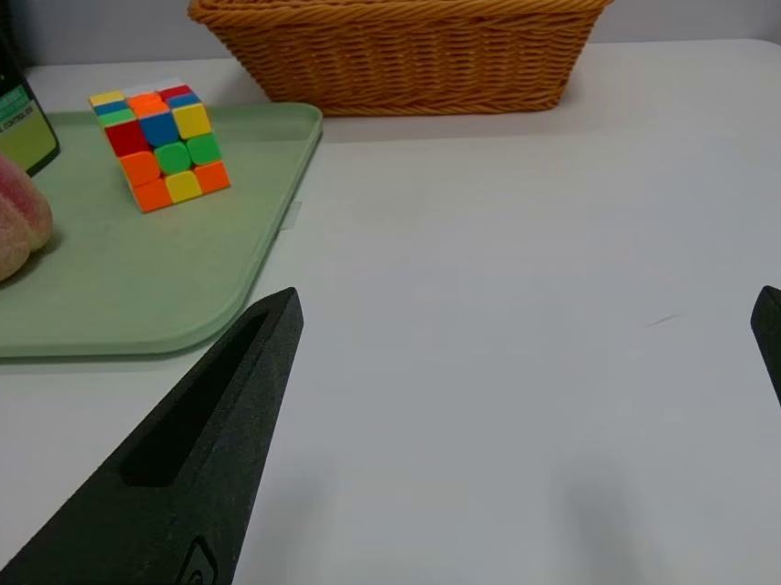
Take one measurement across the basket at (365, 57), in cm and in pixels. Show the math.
True size ≈ 24.0 cm
Edge pixels: (236, 57), (577, 57)
Apparent size = 577 - 236 = 341 px
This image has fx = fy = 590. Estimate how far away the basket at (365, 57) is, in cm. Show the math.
Depth = focal length × true size / apparent size = 590 × 24.0 / 341 = 41.5 cm
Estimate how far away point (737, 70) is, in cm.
50.2
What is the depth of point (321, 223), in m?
0.34
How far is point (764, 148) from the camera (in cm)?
39.5
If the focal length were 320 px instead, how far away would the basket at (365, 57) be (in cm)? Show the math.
Depth = focal length × true size / apparent size = 320 × 24.0 / 341 = 22.5 cm
